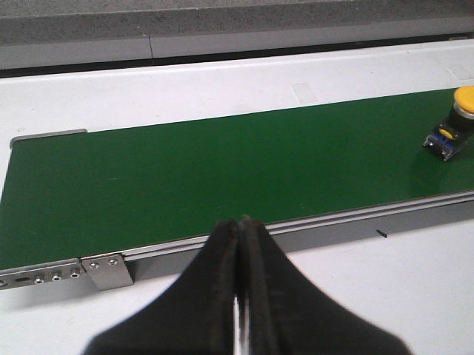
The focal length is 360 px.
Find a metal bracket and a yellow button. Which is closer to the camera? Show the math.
Metal bracket: at (108, 269), depth ~ 32.9 cm
Yellow button: at (453, 123), depth ~ 36.8 cm
Compare the depths: 32.9 < 36.8
Answer: metal bracket
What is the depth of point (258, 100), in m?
0.55
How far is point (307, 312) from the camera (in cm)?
6.8
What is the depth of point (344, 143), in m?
0.41
